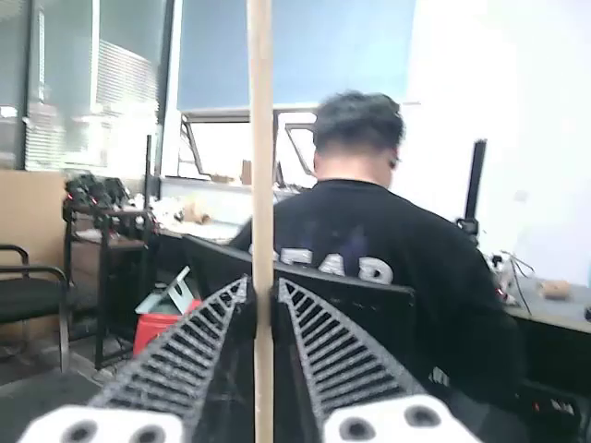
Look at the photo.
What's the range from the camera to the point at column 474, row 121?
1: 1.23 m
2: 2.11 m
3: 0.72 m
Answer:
2
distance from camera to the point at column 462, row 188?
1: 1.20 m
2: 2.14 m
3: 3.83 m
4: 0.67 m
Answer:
2
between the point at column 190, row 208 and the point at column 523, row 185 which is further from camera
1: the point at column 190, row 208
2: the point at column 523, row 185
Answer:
1
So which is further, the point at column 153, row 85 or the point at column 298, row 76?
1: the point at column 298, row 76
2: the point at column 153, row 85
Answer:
2
